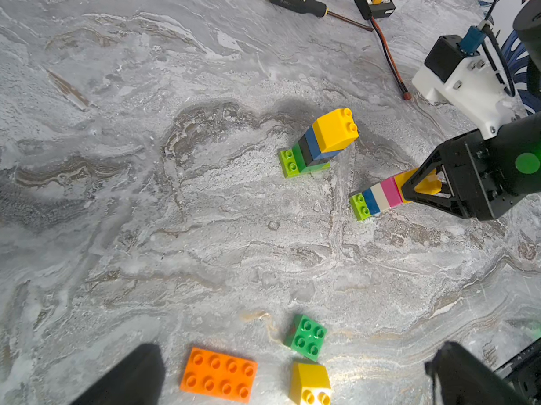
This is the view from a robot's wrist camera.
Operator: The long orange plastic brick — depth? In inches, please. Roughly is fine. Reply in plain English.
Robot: It's about 10 inches away.
